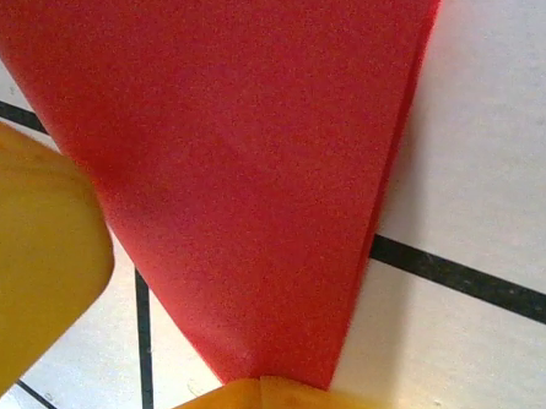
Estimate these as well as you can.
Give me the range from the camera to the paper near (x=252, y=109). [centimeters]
6.5

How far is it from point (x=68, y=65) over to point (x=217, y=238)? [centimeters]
3.7

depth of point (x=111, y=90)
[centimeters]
7.6

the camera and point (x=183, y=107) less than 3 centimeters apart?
no

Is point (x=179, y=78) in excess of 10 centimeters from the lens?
no

